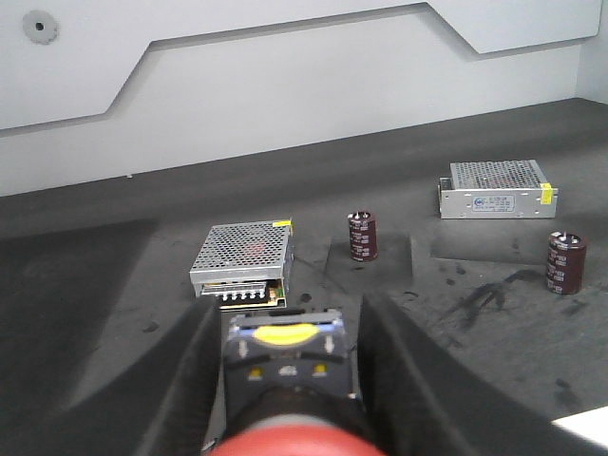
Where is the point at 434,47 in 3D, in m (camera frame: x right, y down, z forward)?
(0.286, -0.320, 0.942)

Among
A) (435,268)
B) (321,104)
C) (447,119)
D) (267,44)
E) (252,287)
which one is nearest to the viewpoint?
(252,287)

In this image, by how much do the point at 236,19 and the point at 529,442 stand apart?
86.8 centimetres

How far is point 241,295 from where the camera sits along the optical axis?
18.67 inches

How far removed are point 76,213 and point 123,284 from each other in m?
0.299

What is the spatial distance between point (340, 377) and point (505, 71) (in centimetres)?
104.6

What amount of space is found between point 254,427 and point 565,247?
0.418 m

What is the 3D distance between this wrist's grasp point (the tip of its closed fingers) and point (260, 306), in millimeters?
364

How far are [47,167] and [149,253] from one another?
1.419 ft

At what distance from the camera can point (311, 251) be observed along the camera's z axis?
57.2cm

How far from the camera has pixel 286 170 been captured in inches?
33.60

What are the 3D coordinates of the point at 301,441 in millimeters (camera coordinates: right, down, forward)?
(2, 36, 73)

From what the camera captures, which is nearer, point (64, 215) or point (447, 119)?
point (64, 215)

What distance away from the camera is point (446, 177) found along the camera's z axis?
72.8 cm

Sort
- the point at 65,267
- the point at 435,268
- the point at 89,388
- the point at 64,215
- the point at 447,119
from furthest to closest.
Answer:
the point at 447,119
the point at 64,215
the point at 65,267
the point at 435,268
the point at 89,388

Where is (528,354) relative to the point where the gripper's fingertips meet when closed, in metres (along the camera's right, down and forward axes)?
(0.189, 0.087, 0.257)

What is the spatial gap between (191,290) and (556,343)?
357 millimetres

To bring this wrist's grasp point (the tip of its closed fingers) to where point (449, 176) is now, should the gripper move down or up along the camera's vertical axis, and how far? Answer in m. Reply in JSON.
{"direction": "up", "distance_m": 0.079}

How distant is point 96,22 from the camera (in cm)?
80.3

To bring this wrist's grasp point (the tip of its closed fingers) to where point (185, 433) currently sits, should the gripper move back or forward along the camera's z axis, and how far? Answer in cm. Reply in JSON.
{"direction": "back", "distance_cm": 4.1}

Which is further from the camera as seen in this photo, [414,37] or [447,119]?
[447,119]

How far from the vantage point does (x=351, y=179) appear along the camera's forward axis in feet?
2.533

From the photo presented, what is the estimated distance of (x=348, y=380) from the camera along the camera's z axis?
0.338ft

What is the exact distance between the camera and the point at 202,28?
835mm

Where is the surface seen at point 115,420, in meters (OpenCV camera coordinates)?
(-0.025, 0.030, 0.067)

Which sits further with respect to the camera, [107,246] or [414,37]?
[414,37]

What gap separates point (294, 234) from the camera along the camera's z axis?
2.038 ft
